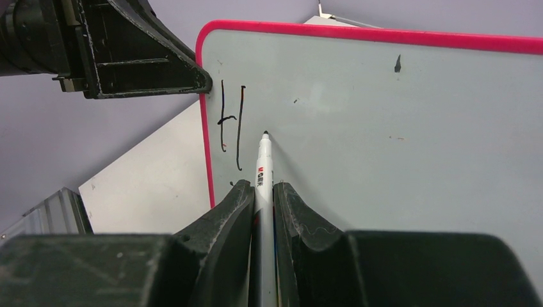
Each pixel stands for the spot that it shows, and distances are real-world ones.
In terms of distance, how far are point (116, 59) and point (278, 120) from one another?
129mm

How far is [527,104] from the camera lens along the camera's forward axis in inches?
4.37

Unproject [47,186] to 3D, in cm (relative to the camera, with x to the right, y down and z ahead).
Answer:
(-44.9, 6.8, 55.4)

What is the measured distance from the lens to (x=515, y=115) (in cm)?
11.4

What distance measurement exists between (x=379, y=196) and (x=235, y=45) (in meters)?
0.135

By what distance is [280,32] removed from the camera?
0.165 metres

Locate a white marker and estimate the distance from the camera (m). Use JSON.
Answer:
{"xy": [263, 160], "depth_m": 0.162}

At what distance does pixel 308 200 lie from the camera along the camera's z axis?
20.0 centimetres

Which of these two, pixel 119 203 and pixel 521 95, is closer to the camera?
pixel 521 95

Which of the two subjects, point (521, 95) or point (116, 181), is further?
point (116, 181)

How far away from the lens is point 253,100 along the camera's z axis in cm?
19.9

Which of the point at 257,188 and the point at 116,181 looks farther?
the point at 116,181

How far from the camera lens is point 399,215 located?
16.1cm

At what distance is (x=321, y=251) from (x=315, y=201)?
159 millimetres

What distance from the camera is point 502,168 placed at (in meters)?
0.123

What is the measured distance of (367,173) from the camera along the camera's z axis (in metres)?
0.165

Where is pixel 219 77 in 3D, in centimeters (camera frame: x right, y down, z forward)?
(-3.8, -5.7, 20.9)

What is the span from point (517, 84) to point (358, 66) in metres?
0.066
